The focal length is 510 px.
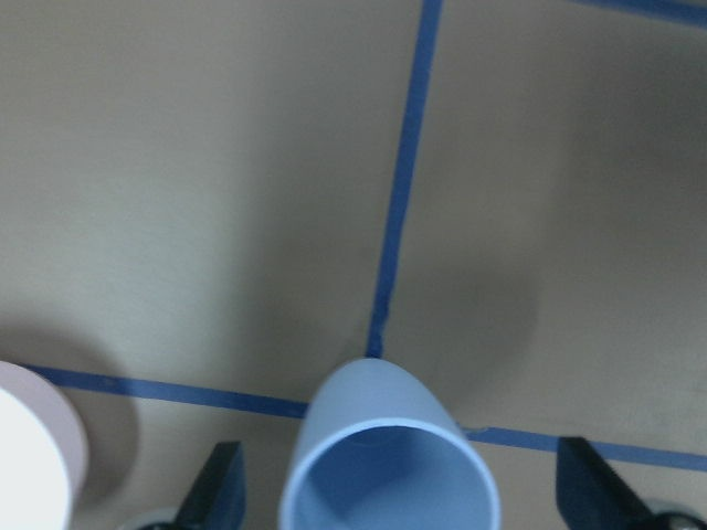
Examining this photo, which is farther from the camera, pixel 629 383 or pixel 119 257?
pixel 629 383

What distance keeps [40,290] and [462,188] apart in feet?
0.802

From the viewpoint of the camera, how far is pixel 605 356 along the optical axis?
0.306 m

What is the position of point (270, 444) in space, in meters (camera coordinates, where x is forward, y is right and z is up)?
(0.310, -0.052, -0.108)

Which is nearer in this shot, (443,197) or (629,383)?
(443,197)

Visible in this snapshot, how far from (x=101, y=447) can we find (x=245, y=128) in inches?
8.13

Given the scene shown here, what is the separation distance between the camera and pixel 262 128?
10.99 inches

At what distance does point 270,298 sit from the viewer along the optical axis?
0.293 meters

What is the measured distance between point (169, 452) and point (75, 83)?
215 mm

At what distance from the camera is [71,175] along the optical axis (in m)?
0.279

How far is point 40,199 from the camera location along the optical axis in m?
0.280

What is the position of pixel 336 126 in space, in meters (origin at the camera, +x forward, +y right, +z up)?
(0.280, -0.011, 0.077)

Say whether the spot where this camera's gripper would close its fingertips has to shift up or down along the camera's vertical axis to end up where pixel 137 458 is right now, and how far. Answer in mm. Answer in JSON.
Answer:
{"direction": "down", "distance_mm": 58}

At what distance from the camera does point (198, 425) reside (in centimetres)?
30.6

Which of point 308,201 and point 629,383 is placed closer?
point 308,201

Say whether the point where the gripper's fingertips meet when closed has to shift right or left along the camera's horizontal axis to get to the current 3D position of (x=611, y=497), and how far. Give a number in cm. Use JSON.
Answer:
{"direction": "right", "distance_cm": 4.4}

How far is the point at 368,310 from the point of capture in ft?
0.972

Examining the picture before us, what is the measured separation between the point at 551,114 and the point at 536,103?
1.1 centimetres

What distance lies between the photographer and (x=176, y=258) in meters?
0.288

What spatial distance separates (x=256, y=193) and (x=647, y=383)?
0.259m

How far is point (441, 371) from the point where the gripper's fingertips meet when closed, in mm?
148

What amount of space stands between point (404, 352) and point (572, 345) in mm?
100

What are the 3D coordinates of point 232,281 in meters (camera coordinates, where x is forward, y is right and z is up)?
(0.291, -0.070, -0.008)

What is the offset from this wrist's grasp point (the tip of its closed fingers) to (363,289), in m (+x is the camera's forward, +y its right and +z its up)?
(0.134, -0.008, 0.044)

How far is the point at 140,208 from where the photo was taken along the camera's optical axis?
28.3 centimetres
